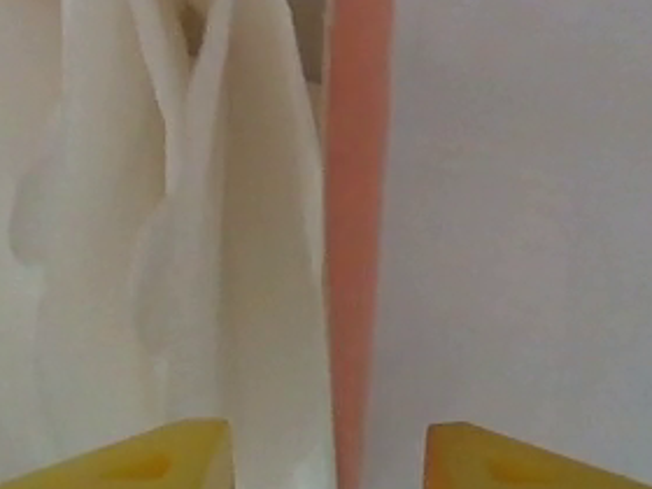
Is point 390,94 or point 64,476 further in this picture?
point 390,94

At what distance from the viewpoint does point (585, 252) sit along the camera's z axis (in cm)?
20.7

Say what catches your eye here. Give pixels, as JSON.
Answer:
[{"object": "open orange coffee filter pack", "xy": [357, 45]}, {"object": "crumpled white filters", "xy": [171, 185]}]

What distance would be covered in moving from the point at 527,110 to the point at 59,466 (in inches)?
5.93

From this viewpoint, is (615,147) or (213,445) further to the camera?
(615,147)

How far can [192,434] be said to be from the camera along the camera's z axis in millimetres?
87

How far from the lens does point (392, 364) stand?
0.659ft

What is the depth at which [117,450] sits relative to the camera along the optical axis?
8.4 centimetres

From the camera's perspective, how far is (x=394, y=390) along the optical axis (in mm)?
201

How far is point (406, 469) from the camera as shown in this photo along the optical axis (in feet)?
0.66

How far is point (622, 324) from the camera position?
0.682ft

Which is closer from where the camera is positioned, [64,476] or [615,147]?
[64,476]

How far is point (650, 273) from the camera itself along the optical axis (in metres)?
0.21

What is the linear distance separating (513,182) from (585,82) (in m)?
0.03

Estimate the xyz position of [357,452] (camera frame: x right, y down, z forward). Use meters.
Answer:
(0.006, 0.043, 0.196)

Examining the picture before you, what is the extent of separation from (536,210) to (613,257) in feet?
0.07

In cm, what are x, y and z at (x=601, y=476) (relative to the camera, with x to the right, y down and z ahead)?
(2.3, 1.9, 8.0)
